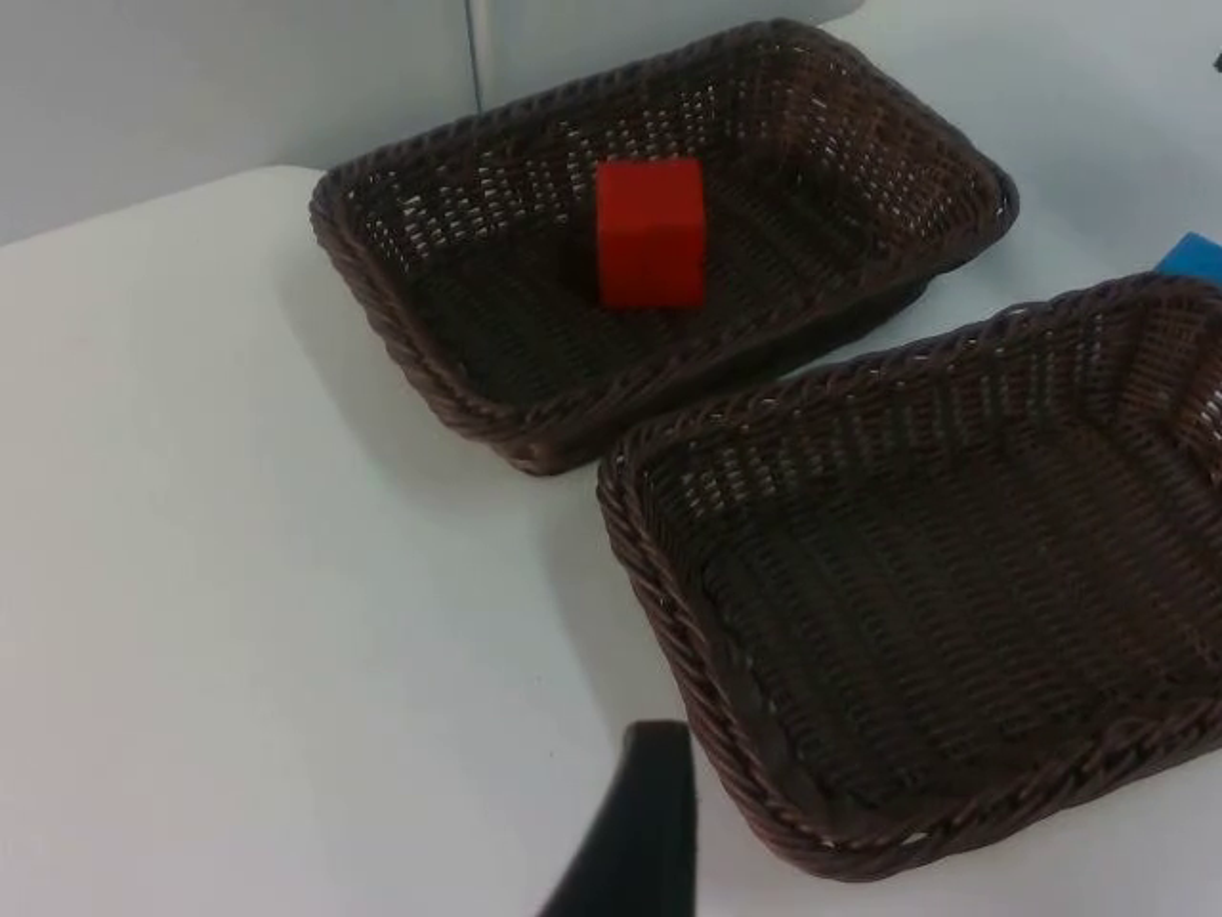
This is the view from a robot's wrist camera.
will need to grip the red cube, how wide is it 49 millimeters
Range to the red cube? 525 millimeters
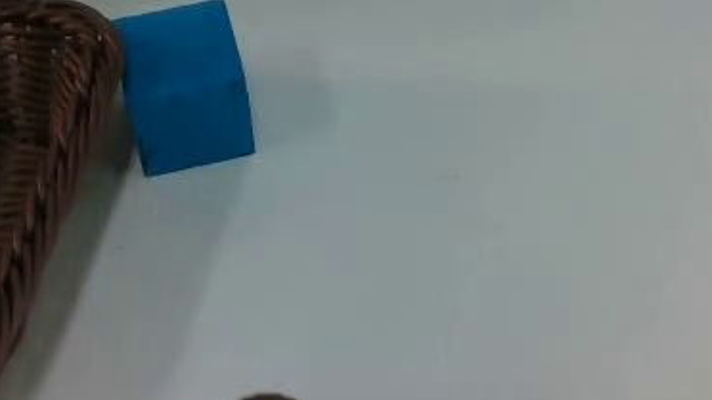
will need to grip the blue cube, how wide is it 49 millimeters
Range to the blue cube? 466 millimeters
